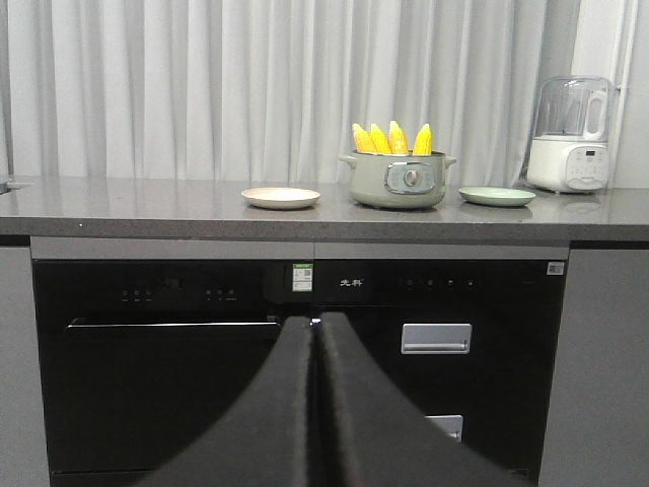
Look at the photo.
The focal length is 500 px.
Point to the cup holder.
not in this picture
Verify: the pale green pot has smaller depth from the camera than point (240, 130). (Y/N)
Y
